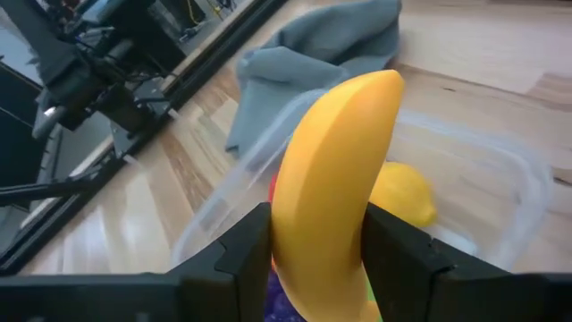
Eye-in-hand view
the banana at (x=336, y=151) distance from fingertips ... 3.4 centimetres.
